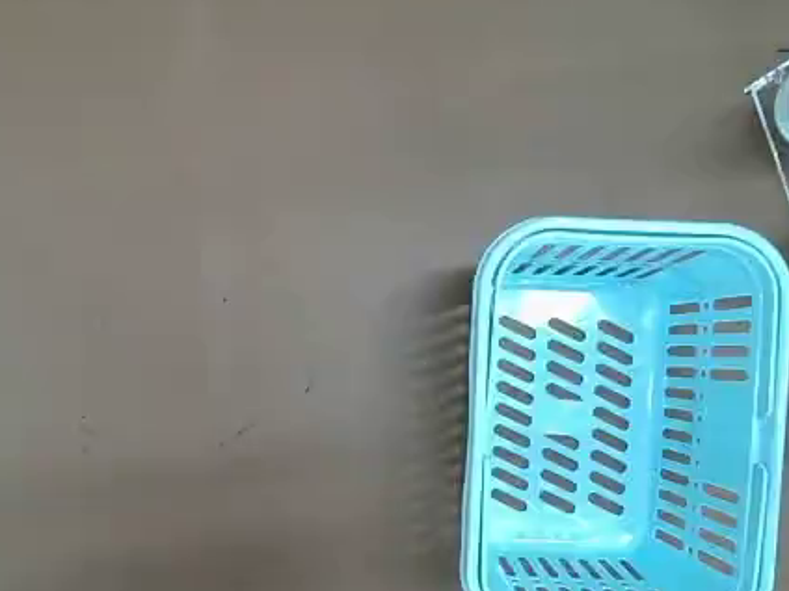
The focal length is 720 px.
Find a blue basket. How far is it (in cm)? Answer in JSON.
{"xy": [628, 430], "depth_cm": 60.3}
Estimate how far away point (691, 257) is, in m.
0.487
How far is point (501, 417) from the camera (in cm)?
60.3
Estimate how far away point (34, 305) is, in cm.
60.1
